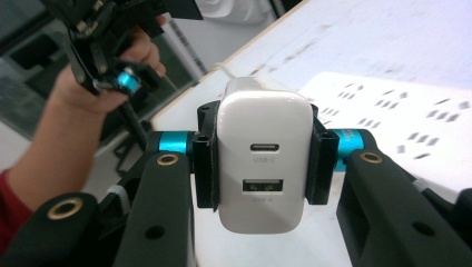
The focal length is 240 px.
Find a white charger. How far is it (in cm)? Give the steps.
Pixel: (264, 120)
Edge pixels: (219, 155), (308, 155)
Size in pixels = 308 - 219 = 89 px
Real size: about 3.3 cm
Distance from the camera = focal length * real size / size in pixels = 240 * 3.3 / 89 = 8.9 cm
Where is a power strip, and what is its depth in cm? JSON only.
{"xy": [415, 115], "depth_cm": 18.8}
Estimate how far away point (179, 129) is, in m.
0.465
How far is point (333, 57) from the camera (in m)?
0.365
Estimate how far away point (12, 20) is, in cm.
156.5
